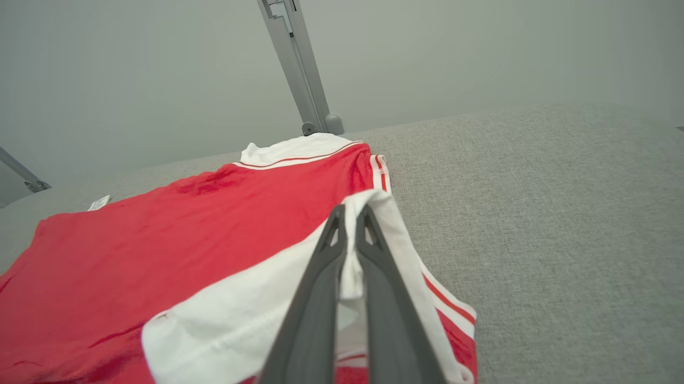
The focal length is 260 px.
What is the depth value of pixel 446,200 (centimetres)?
About 22.0 cm.
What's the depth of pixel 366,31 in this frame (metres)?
About 0.525 m.
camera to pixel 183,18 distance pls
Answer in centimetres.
About 52.0 cm.
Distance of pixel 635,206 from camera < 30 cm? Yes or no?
Yes.
